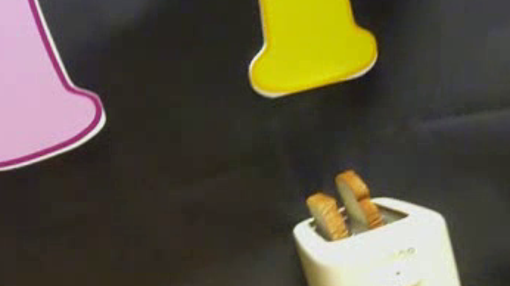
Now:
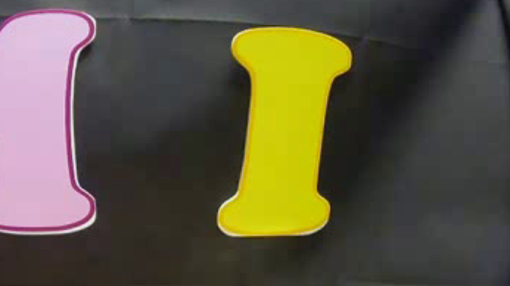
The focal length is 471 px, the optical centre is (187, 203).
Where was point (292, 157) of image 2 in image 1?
out of view
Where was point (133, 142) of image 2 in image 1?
[120, 18]
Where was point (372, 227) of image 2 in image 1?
[429, 57]
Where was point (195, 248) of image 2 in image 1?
[234, 124]
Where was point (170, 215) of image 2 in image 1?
[192, 92]
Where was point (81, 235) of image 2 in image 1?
[96, 144]
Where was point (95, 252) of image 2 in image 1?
[119, 162]
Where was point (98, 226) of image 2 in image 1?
[111, 128]
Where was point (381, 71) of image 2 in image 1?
out of view
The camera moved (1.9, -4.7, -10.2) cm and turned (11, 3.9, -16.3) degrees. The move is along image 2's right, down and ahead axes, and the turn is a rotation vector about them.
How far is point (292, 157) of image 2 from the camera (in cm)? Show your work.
Same point in image 1: out of view, so can't triangulate
Depth ≈ 57.0 cm
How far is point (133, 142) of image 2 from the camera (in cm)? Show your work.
Same point in image 1: (120, 18)
Lens distortion: too large to triangulate
Depth ≈ 55.6 cm
